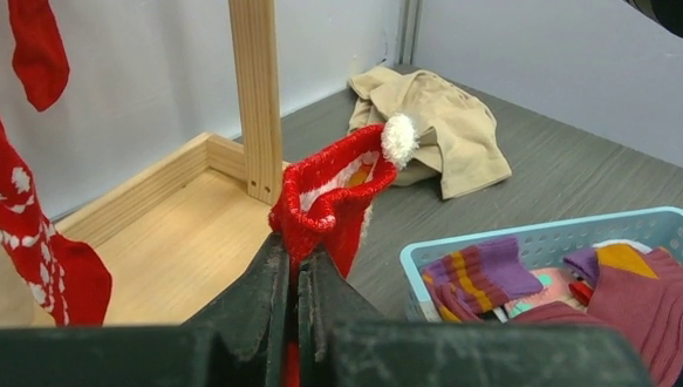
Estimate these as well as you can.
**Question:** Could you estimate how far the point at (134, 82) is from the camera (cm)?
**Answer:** 61.9 centimetres, roughly.

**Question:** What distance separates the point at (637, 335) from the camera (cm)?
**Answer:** Around 38.2 centimetres.

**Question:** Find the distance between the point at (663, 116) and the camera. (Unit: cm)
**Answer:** That's 73.8 centimetres.

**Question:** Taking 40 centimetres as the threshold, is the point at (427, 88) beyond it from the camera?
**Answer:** yes

